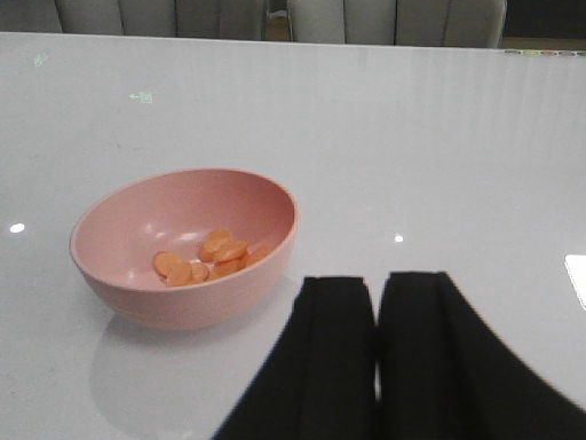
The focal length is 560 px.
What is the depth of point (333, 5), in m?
1.265
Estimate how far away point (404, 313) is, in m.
0.100
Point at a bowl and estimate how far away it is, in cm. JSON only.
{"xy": [168, 211], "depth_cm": 40.7}
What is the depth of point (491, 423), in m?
0.069
